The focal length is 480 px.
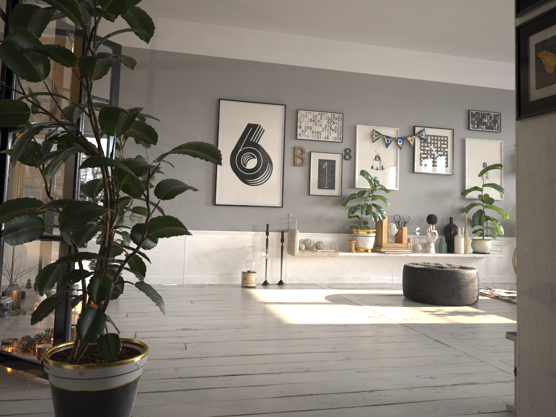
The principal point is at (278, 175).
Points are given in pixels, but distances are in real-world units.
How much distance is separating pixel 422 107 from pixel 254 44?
2326 millimetres

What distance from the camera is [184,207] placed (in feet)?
17.8

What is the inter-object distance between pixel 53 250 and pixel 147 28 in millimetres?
1135

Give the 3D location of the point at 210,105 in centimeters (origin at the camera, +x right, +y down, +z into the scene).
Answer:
(-78, -81, 557)

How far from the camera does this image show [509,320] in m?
3.93

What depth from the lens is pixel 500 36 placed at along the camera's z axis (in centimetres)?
570

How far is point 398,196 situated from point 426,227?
0.51 meters

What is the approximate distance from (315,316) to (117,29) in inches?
149

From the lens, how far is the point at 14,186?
2.48m

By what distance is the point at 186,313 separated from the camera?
3.82 meters

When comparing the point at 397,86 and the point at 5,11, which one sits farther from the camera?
the point at 397,86

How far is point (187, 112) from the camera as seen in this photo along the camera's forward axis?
5494 millimetres

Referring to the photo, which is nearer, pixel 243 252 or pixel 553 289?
pixel 553 289

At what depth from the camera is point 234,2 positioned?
16.5 ft

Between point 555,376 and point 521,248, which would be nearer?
point 555,376

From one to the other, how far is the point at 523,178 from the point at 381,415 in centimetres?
110

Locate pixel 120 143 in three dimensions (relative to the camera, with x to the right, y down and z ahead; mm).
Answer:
(-1571, -319, 4786)

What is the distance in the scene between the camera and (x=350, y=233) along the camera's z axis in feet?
19.3

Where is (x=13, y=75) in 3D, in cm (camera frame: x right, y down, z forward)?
(-141, -54, 256)

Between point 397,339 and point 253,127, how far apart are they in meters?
3.16

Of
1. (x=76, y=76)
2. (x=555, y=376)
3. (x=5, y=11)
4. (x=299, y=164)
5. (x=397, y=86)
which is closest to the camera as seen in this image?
(x=555, y=376)

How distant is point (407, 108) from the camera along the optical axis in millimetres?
6212

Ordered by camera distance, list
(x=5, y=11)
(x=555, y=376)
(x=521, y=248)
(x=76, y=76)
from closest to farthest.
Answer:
1. (x=555, y=376)
2. (x=521, y=248)
3. (x=76, y=76)
4. (x=5, y=11)
